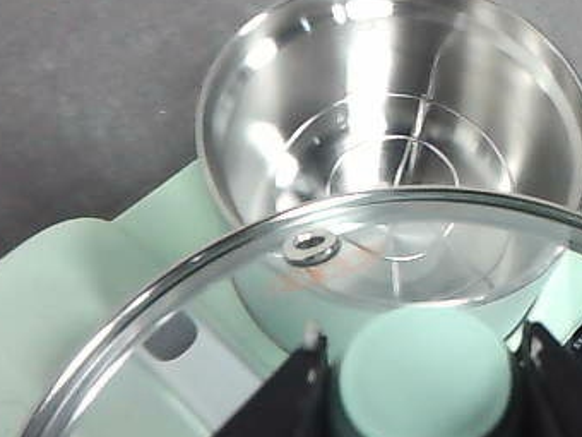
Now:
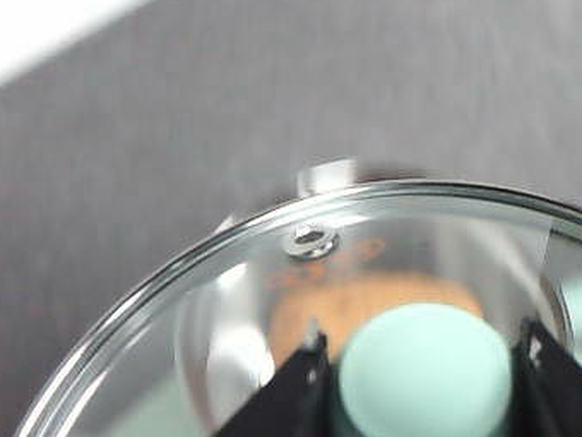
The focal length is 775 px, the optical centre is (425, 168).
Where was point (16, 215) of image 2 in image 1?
[17, 12]
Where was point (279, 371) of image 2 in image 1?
on the gripper
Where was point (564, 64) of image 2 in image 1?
out of view
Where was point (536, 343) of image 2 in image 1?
on the gripper
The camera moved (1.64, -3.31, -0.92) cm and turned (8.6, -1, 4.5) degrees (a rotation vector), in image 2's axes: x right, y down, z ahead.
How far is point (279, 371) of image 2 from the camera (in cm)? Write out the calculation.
In image 1: it moves with the camera, so can't triangulate
Estimated depth ~ 10.5 cm
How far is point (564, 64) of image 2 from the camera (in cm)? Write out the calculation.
In image 1: out of view, so can't triangulate
Estimated depth ~ 63.1 cm
